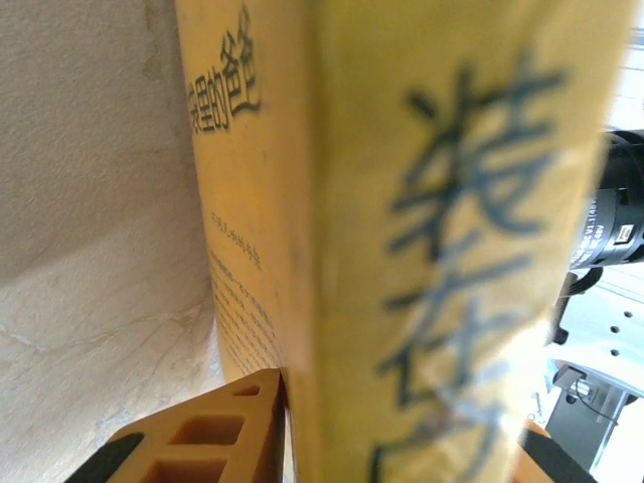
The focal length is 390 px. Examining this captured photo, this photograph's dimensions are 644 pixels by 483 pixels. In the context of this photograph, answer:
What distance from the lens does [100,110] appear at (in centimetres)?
9.9

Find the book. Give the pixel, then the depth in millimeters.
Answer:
(403, 201), 43 millimeters

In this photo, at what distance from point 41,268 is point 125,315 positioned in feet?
0.116

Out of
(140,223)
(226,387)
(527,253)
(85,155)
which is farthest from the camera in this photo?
(140,223)

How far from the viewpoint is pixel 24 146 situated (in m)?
0.088

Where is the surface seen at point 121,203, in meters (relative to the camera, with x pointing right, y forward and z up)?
(-0.057, 0.113, 0.010)

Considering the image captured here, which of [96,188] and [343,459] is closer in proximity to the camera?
[343,459]

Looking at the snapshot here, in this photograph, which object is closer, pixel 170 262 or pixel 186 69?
pixel 186 69

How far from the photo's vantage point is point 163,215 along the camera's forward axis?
12.8cm

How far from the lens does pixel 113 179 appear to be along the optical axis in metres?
0.109

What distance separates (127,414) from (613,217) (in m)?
0.201

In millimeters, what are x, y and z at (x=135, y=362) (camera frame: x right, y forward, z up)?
(-67, 143, -45)

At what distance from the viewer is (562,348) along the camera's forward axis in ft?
1.089

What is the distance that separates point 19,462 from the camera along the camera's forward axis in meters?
0.118

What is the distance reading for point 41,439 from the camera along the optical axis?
0.398 feet

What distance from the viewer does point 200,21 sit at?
0.082m
